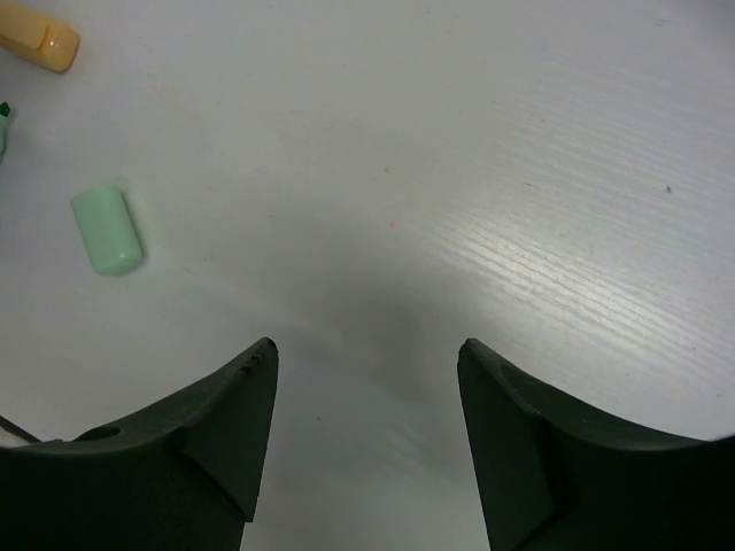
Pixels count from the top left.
(1) Swinging the camera to the left, is the green eraser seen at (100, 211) lost from view earlier or later than the middle of the current shot?
Solution: Later.
(2) Sliding the green eraser straight sideways out of the frame, which way is the longer trip, right or left?
Solution: Right.
